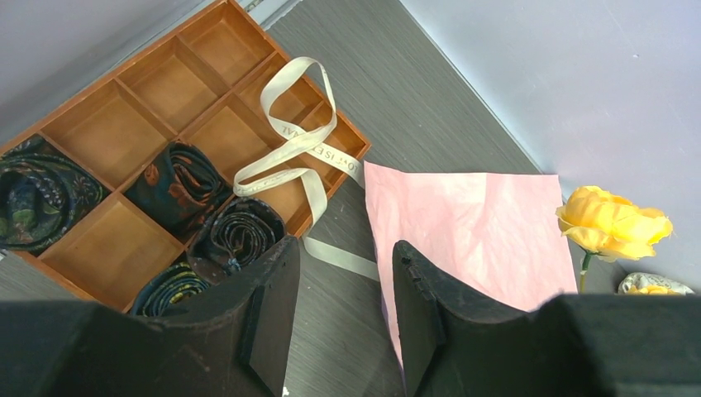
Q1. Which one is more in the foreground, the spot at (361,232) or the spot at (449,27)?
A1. spot at (361,232)

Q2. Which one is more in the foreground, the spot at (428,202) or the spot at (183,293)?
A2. spot at (183,293)

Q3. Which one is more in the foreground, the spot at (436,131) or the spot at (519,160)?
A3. spot at (436,131)

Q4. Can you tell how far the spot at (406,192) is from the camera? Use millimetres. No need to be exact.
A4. 562

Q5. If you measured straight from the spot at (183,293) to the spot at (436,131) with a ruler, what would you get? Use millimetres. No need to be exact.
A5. 469

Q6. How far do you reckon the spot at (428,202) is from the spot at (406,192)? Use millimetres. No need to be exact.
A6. 48

